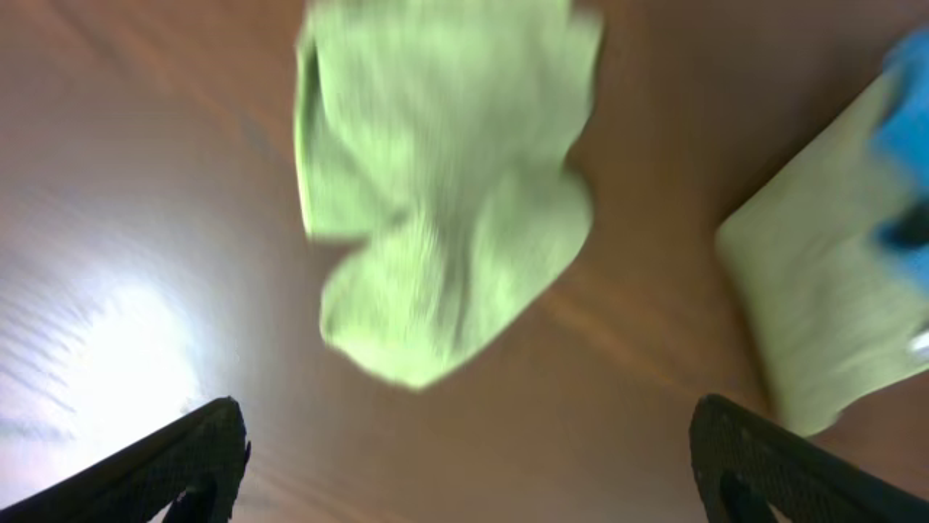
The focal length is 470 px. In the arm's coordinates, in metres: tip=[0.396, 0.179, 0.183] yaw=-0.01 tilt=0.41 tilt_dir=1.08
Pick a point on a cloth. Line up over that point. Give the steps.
Cloth: pixel (443, 84)
Spot straight below the gripper: (398, 295)
Offset right in the picture ≈ 0.026 m
Offset up in the picture ≈ 0.123 m
Picture right, in the arm's axes = (cos(yaw), sin(yaw)) = (cos(-0.01), sin(-0.01)) = (1.000, -0.010)
Picture up, in the arm's axes = (-sin(yaw), cos(yaw)) = (0.010, 1.000)
Move = offset right × picture right + offset up × picture up = 0.026 × (1.000, -0.010) + 0.123 × (0.010, 1.000) = (0.027, 0.123) m
Target = tip + move = (0.396, 0.179) + (0.027, 0.123) = (0.423, 0.302) m
Distance to move = √(0.027² + 0.123²) = 0.126 m
Lined up to begin with (within 0.02 m)? 0.126 ≥ 0.02, so no
